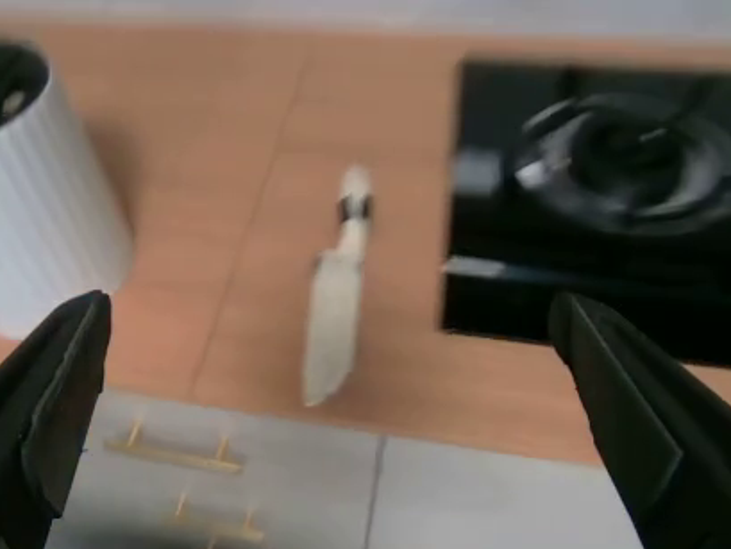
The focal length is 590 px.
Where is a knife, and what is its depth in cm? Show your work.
Position in the image: (335, 303)
Opposite edges: (314, 283), (360, 289)
Size in the image = √((360 - 314)² + (289 - 283)²) = 46 px
True size ≈ 4.0 cm
Depth = focal length × true size / size in the image = 590 × 4.0 / 46 = 51.3 cm
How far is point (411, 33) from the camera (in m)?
0.714
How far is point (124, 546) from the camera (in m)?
0.857
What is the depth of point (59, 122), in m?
0.427
